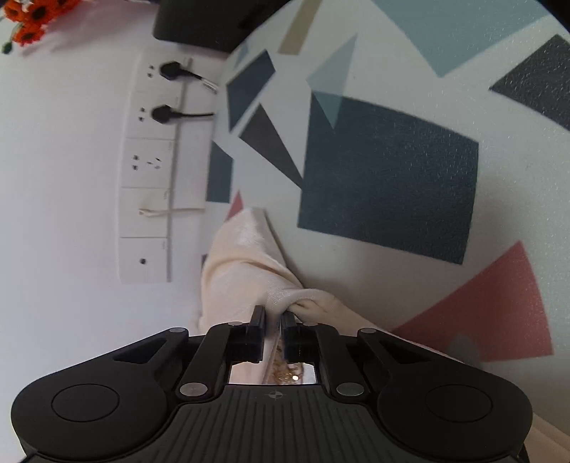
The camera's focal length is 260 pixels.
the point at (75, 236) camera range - 376 mm
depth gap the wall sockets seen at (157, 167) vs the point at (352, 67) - 262 mm
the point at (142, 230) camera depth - 432 mm
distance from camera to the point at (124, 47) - 320 mm
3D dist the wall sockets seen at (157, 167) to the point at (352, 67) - 366 mm
